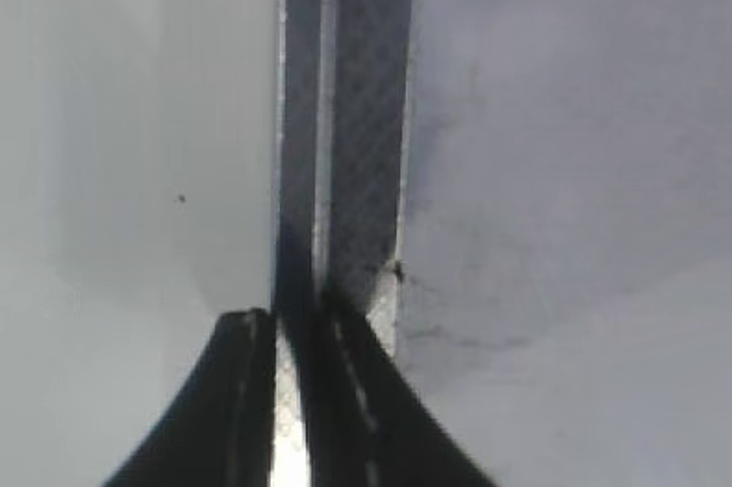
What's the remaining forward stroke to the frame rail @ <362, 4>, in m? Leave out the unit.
0.022

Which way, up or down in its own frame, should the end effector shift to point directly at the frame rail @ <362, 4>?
up

